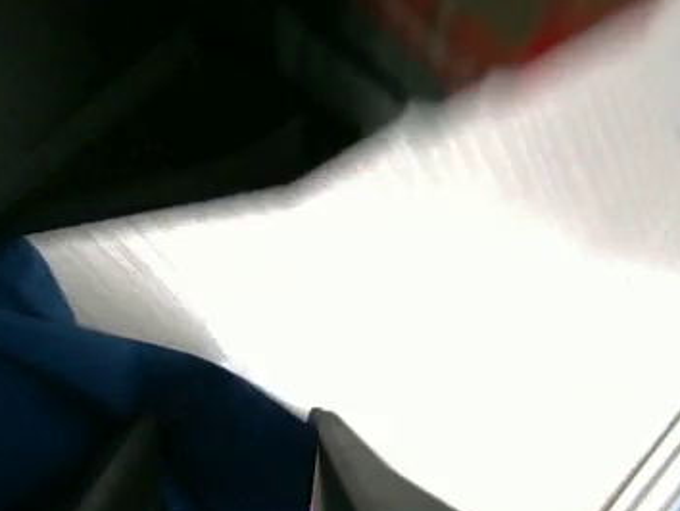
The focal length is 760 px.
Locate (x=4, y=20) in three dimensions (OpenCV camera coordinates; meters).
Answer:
(-0.025, -0.017, 0.054)

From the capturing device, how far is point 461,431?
21.5cm

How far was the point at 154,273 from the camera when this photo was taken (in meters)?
0.135

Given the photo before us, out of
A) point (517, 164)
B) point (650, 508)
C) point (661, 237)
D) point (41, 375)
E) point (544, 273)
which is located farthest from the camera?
point (650, 508)

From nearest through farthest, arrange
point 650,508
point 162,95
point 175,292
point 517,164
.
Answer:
1. point 162,95
2. point 175,292
3. point 517,164
4. point 650,508

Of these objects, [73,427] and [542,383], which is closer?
[73,427]

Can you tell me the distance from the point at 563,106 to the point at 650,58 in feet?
0.110

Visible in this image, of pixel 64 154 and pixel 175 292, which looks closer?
pixel 64 154

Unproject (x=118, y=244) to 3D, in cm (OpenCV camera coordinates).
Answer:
(-3.9, -0.2, 12.8)

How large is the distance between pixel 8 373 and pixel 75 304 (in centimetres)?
2.0

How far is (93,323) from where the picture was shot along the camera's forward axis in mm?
129

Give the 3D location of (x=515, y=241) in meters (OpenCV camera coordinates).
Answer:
(0.044, -0.003, 0.201)

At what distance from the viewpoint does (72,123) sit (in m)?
0.059

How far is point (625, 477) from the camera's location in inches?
11.82

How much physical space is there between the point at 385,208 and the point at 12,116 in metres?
0.113

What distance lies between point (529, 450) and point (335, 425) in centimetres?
13.3

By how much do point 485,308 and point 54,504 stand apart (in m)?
0.136

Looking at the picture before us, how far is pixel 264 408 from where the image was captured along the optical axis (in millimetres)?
134

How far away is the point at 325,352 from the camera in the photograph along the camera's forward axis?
6.67 inches

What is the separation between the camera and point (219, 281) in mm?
145

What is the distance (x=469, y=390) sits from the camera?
0.690ft

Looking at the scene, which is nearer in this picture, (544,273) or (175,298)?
(175,298)

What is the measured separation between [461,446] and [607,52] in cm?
10.9
